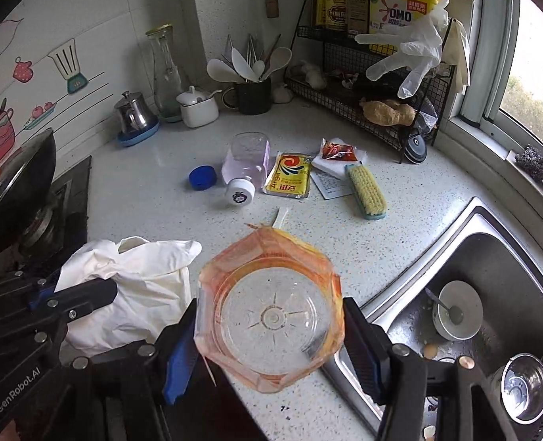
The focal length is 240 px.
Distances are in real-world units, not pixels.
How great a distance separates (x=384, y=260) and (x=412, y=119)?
26.0cm

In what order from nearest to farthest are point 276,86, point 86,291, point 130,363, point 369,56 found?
point 130,363
point 86,291
point 369,56
point 276,86

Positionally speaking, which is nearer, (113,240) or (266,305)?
(266,305)

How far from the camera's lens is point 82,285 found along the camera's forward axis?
10.5 cm

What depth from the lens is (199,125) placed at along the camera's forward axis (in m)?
0.520

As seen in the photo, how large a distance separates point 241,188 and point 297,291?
24.5cm

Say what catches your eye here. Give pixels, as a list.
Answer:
- orange-wrapped clear cup [272,310]
- sink [509,270]

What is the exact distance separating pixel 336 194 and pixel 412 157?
18.5 centimetres

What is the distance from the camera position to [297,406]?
7.03 inches

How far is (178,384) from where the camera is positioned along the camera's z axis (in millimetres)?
62

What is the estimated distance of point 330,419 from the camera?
0.166 m

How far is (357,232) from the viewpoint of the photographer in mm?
305

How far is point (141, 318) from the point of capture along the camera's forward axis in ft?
0.399

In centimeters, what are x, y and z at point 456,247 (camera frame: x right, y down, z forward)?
(27.3, 3.5, 27.9)

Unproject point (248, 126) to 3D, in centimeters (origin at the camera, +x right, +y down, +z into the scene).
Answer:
(-5.0, -20.6, 50.3)

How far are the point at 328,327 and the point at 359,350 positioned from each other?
17mm

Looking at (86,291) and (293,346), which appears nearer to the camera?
(293,346)

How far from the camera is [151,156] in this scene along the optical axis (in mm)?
468
